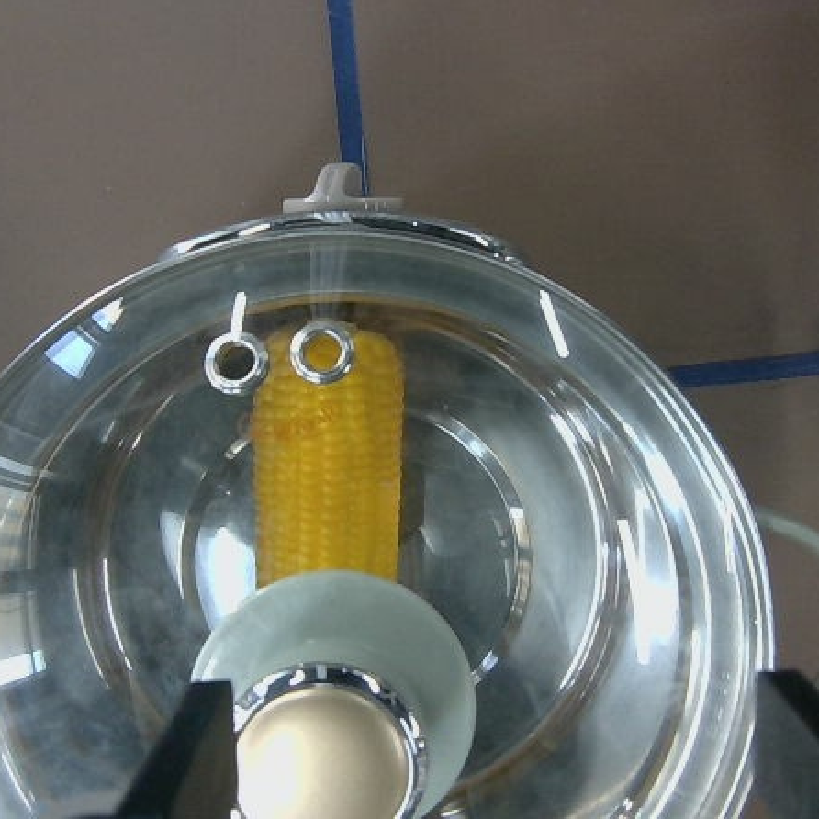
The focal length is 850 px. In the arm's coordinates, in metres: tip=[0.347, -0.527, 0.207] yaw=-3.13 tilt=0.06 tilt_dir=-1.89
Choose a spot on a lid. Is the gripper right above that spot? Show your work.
Lid: at (336, 388)
Where the gripper would land: (448, 512)
Offset right in the picture ≈ -0.037 m
Offset up in the picture ≈ 0.052 m
Picture right, in the arm's axes = (cos(yaw), sin(yaw)) = (cos(-3.13), sin(-3.13)) = (-1.000, -0.012)
Picture up, in the arm's axes = (-sin(yaw), cos(yaw)) = (0.012, -1.000)
Move = offset right * picture right + offset up * picture up = -0.037 * (-1.000, -0.012) + 0.052 * (0.012, -1.000) = (0.038, -0.052) m
New position = tip + move = (0.347, -0.527) + (0.038, -0.052) = (0.385, -0.579) m
Distance to move = sqrt(0.038^2 + (-0.052)^2) = 0.064 m
Lined up (within 0.02 m)? 0.064 >= 0.02, so no
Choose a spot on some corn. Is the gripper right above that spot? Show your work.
Corn: at (324, 437)
Where the gripper would land: (448, 512)
Offset right in the picture ≈ -0.043 m
Offset up in the picture ≈ 0.036 m
Picture right, in the arm's axes = (cos(yaw), sin(yaw)) = (cos(-3.13), sin(-3.13)) = (-1.000, -0.012)
Picture up, in the arm's axes = (-sin(yaw), cos(yaw)) = (0.012, -1.000)
Move = offset right * picture right + offset up * picture up = -0.043 * (-1.000, -0.012) + 0.036 * (0.012, -1.000) = (0.043, -0.035) m
New position = tip + move = (0.347, -0.527) + (0.043, -0.035) = (0.390, -0.562) m
Distance to move = sqrt(0.043^2 + (-0.035)^2) = 0.055 m
Lined up (within 0.02 m)? 0.055 >= 0.02, so no
